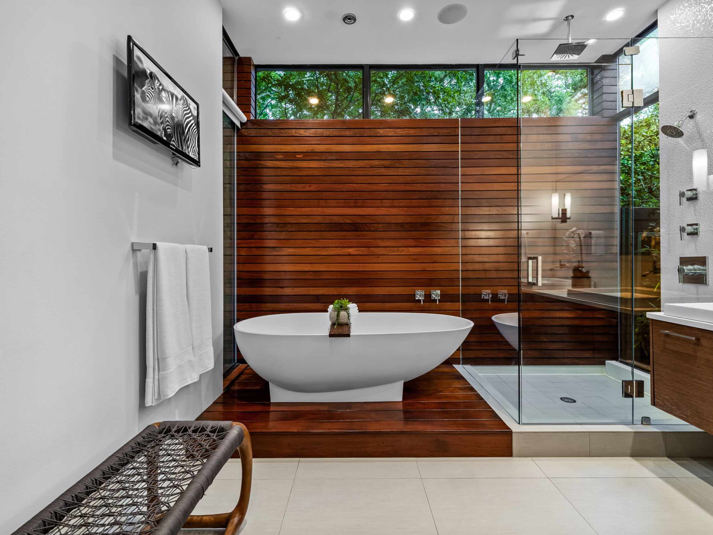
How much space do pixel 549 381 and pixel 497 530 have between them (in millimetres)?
1116

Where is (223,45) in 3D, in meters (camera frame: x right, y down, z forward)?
(-1.19, -1.99, 3.45)

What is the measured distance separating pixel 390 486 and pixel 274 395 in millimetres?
1132

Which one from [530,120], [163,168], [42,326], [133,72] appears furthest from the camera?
[530,120]

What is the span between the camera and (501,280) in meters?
2.97

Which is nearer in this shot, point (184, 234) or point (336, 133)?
point (184, 234)

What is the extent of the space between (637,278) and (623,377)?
64 centimetres

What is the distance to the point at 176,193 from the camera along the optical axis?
7.62 ft

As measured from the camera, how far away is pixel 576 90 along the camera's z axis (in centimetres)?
251

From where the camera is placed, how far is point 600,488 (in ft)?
6.76

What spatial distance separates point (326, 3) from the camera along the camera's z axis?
3056 mm

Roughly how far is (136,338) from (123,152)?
0.88 metres

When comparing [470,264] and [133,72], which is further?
[470,264]

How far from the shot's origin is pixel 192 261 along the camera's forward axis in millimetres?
2222

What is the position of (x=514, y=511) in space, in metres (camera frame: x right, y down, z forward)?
(0.76, 1.17, 1.87)

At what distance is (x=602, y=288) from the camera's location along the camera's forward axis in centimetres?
252

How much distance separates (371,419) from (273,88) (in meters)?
3.41

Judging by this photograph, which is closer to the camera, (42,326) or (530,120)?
(42,326)

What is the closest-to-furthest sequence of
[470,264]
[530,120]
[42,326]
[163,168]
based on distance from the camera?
1. [42,326]
2. [163,168]
3. [530,120]
4. [470,264]

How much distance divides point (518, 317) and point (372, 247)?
1.72 m

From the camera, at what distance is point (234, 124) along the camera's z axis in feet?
12.6

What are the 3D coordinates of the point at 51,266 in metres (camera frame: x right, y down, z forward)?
(-1.04, 0.00, 1.31)

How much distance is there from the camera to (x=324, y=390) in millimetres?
2826
